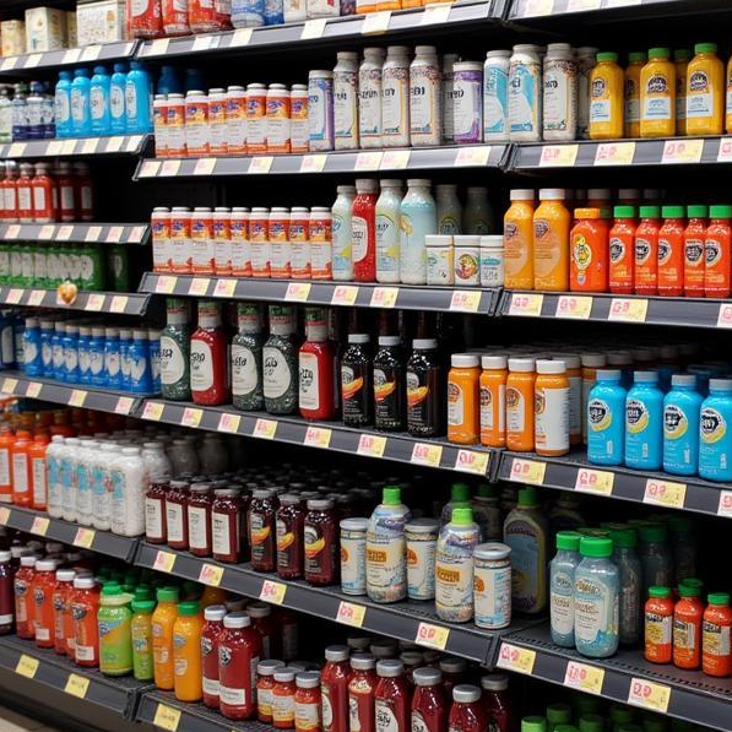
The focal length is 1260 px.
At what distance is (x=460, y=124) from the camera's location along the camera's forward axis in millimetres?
3190

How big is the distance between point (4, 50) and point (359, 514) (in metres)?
2.43

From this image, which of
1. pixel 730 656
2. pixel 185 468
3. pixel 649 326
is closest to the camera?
pixel 730 656

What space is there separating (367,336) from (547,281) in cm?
71

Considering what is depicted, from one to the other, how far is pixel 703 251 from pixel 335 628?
6.39 ft

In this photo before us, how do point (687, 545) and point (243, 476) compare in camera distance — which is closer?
point (687, 545)

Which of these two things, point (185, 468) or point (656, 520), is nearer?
point (656, 520)

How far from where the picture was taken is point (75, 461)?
4375 millimetres

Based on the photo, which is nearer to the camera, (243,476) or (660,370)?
(660,370)

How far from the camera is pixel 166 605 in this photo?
4017mm

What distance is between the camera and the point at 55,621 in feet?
14.5

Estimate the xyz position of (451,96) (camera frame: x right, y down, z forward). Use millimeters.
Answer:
(223, -696, 3265)

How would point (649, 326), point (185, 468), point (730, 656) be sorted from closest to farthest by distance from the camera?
point (730, 656) < point (649, 326) < point (185, 468)

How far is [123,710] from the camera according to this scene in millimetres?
3984

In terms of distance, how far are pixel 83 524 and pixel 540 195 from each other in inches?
84.3

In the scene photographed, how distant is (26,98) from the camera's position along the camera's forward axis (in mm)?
4657

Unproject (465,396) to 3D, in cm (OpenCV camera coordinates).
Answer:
(25, 8, 317)

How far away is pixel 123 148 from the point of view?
4.15 m

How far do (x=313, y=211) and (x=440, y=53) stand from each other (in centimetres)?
60

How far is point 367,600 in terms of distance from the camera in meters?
3.40

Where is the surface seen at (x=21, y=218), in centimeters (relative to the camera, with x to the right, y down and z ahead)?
(-125, -53, 470)

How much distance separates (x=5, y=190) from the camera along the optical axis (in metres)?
4.76

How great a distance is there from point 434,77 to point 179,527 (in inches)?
64.6
